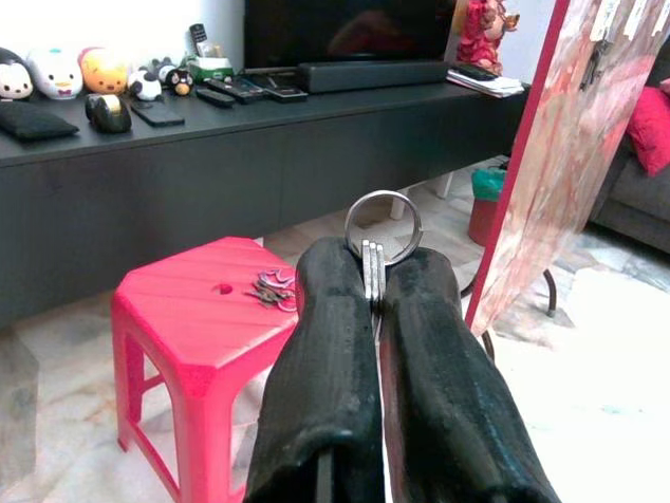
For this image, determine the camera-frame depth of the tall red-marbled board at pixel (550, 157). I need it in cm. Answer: 82.4
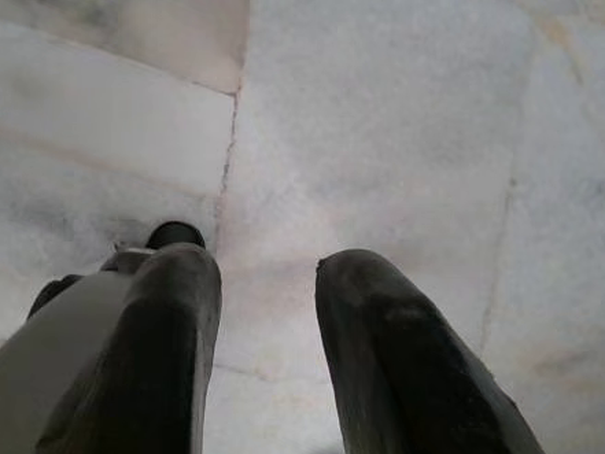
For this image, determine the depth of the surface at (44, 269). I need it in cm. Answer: 60.7
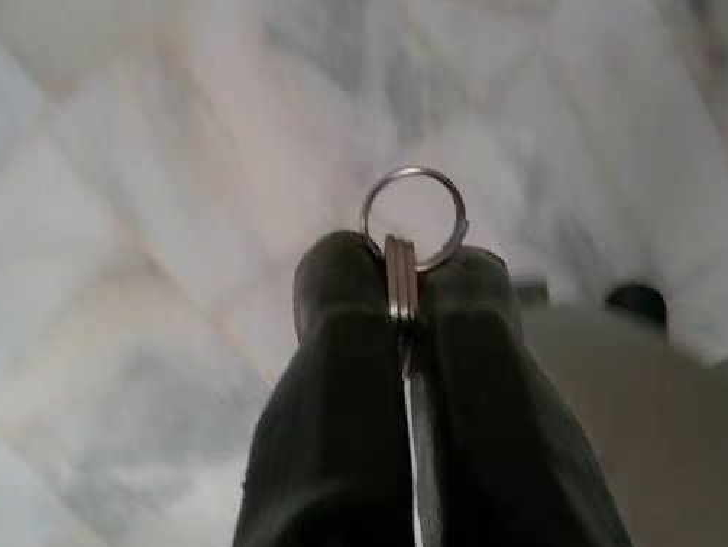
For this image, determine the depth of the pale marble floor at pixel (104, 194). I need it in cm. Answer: 61.8
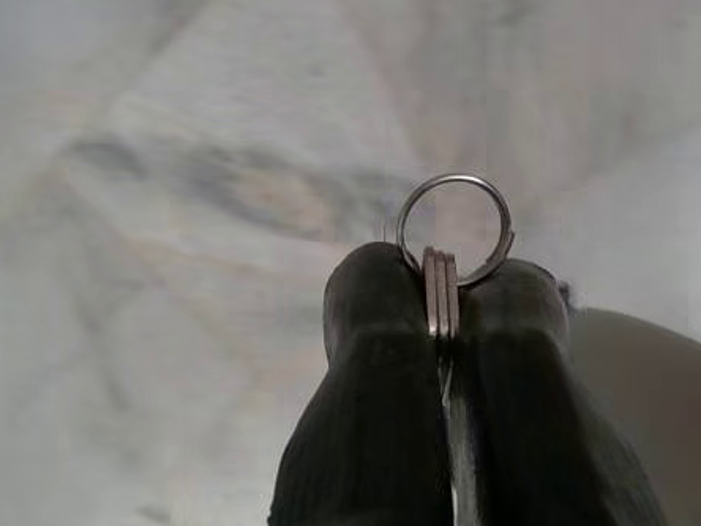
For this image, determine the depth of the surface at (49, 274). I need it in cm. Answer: 69.4
